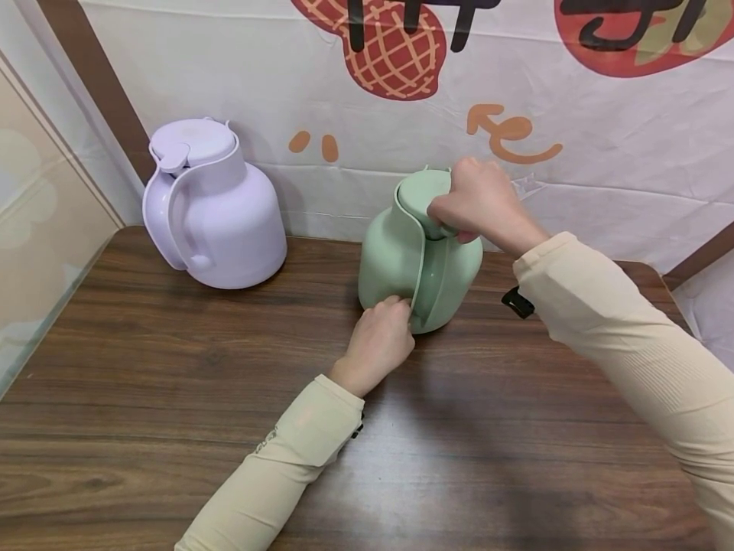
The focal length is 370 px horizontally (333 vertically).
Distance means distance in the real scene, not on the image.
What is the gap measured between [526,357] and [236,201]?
479 mm

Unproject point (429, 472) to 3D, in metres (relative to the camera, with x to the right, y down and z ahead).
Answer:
(0.076, 0.267, 0.446)

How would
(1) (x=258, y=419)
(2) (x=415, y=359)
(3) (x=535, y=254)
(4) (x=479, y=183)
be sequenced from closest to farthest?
1. (3) (x=535, y=254)
2. (4) (x=479, y=183)
3. (1) (x=258, y=419)
4. (2) (x=415, y=359)

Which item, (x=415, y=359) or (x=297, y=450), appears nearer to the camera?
(x=297, y=450)

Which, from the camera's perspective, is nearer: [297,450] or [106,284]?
[297,450]

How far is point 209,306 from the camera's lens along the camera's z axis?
22.70 inches

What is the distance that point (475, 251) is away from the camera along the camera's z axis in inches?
16.83

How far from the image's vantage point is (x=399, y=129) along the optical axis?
0.49 meters

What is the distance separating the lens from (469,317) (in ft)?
1.94

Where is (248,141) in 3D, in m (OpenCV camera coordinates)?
(-0.162, -0.206, 0.513)

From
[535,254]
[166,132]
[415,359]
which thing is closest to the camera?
[535,254]

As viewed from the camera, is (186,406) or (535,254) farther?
(186,406)

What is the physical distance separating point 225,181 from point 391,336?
279 mm

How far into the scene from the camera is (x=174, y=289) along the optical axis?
0.59 metres

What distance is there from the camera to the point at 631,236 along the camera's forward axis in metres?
0.66

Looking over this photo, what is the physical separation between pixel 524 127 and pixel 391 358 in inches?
15.19

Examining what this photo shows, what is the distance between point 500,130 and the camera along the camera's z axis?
488 millimetres

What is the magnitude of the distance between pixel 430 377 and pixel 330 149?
387 millimetres

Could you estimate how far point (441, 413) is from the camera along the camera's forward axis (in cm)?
49.5

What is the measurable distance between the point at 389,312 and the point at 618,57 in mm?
415

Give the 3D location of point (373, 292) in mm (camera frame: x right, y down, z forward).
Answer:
(9, 24, 482)

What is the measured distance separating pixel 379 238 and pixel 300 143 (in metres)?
0.20

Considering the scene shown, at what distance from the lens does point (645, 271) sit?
690 mm
